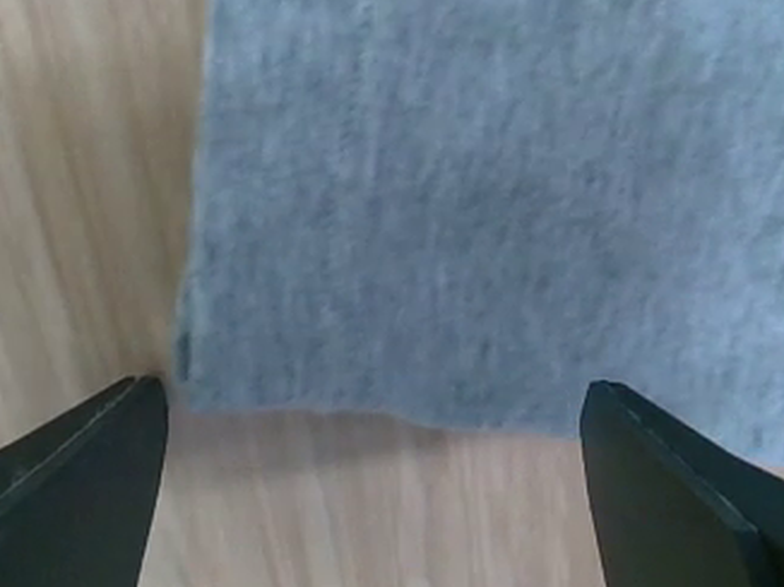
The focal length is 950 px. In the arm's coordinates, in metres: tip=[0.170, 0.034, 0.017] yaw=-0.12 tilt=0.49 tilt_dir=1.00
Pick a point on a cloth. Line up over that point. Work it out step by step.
Cloth: pixel (691, 58)
Spot straight below the gripper: (352, 378)
Gap right in the picture ~ 0.053 m
Gap up in the picture ~ 0.052 m
Picture right, in the arm's axes = (cos(yaw), sin(yaw)) = (cos(-0.12), sin(-0.12)) = (0.993, -0.120)
Picture up, in the arm's axes = (-sin(yaw), cos(yaw)) = (0.120, 0.993)
Move = gap right * picture right + gap up * picture up = 0.053 * (0.993, -0.120) + 0.052 * (0.120, 0.993) = (0.059, 0.045) m
Target = tip + move = (0.170, 0.034) + (0.059, 0.045) = (0.229, 0.079) m
Length of the move = sqrt(0.059**2 + 0.045**2) = 0.074 m
Lined up before the move (within 0.02 m)? 0.074 >= 0.02, so no
